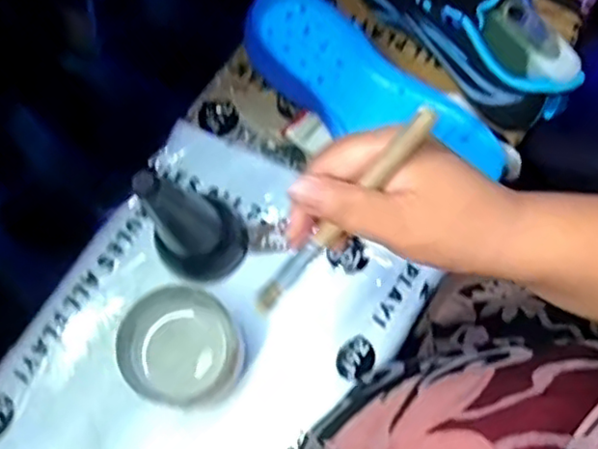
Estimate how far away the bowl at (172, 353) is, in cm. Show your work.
Edges: (115, 345), (243, 345)
Actual size across the view ≈ 9.3 cm
Size in the image = 243 - 115 = 128 px
Focal length ≈ 660 px
Depth = focal length · actual size / size in the image = 660 · 9.3 / 128 = 48.0 cm
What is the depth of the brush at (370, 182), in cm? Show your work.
Edges: (435, 112), (261, 312)
Actual size across the view ≈ 13.8 cm
Size in the image = √((435 - 261)² + (312 - 112)²) = 265 px
Depth = focal length · actual size / size in the image = 660 · 13.8 / 265 = 34.4 cm
